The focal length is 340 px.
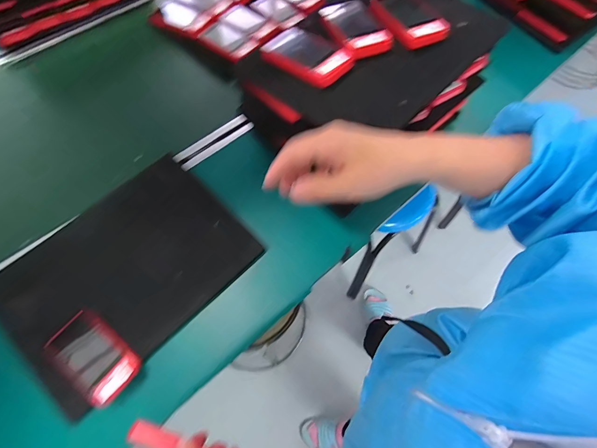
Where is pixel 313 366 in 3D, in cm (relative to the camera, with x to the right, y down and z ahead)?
(5.2, 50.9, 123.4)

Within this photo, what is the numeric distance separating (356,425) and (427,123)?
52.6 centimetres

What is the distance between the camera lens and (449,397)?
239mm

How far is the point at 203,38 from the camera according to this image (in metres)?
0.70

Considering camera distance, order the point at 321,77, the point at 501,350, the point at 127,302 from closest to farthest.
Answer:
the point at 501,350, the point at 321,77, the point at 127,302

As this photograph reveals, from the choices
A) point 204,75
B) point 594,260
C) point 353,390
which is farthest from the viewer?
point 353,390

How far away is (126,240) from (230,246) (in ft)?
0.56

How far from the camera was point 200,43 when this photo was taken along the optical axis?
703mm

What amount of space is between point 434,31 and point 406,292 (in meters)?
0.98

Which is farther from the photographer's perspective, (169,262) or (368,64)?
(169,262)

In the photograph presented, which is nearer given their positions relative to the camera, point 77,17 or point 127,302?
point 127,302

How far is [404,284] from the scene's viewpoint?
4.363 ft

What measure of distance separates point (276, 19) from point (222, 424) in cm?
124.7

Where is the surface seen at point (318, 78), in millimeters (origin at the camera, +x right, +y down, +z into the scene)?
(26, -187, 438)

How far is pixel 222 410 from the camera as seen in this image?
1.22 meters

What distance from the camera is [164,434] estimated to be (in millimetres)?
349

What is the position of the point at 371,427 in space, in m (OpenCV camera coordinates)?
(0.089, 0.249, 0.421)

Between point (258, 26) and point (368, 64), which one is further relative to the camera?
point (258, 26)

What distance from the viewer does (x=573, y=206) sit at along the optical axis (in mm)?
288

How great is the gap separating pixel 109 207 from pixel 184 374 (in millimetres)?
301

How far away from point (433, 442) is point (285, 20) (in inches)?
30.21

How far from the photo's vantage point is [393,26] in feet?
1.59

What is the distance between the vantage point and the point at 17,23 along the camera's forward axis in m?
0.69
